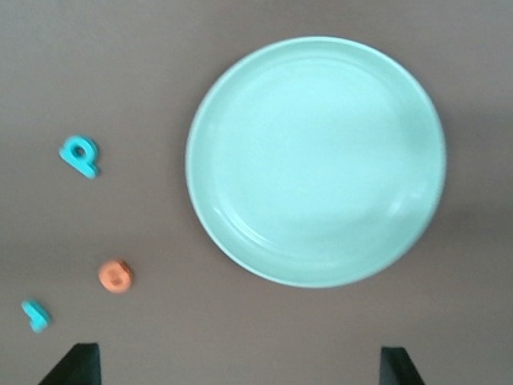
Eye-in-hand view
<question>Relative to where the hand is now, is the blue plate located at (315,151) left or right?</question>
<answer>right</answer>
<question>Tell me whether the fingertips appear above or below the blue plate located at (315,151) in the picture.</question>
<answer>below</answer>
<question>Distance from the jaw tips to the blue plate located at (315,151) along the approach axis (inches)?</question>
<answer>around 9.0 inches</answer>
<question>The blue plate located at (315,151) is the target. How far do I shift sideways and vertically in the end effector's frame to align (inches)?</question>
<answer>right by 1.8 inches, then up by 2.3 inches</answer>
